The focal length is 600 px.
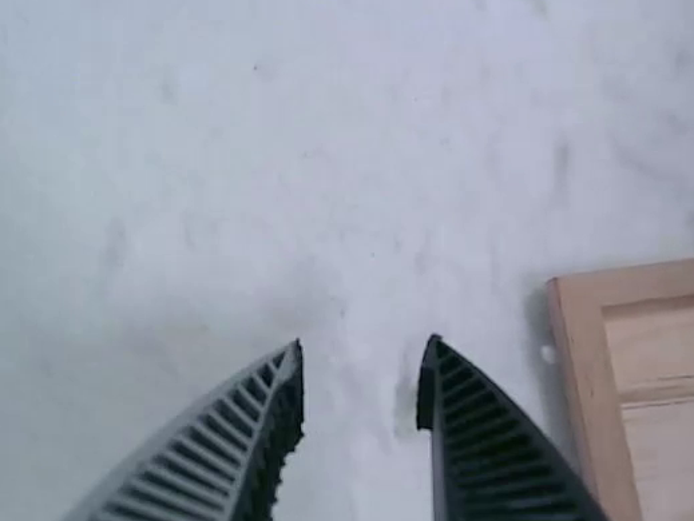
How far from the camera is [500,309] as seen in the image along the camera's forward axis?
0.16 metres

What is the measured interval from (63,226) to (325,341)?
7.8cm

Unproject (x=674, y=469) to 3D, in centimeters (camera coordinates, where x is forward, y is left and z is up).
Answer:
(14.7, -7.9, -5.0)

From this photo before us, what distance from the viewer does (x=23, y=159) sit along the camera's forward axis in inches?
6.60

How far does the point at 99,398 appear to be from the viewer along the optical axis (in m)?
0.15

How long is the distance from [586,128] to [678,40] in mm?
38

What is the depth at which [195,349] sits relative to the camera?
6.13 inches

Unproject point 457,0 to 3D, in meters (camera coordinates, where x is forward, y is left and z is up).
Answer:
(0.175, -0.032, 0.075)

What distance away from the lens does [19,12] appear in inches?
6.99

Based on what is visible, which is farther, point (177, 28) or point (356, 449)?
point (177, 28)

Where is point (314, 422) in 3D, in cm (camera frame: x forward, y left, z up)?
(15.2, 0.8, -4.1)

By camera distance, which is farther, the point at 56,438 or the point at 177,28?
the point at 177,28

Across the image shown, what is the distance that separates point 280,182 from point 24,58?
0.278 ft

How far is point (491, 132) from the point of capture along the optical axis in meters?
0.17

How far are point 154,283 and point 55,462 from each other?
0.05 meters

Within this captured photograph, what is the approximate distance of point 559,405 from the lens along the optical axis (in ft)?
0.50

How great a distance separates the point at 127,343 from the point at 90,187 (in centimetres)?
4.5

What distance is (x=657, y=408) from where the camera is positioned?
15.0 centimetres

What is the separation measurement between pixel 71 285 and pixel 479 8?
13.7 cm

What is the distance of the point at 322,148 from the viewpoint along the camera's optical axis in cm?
16.6
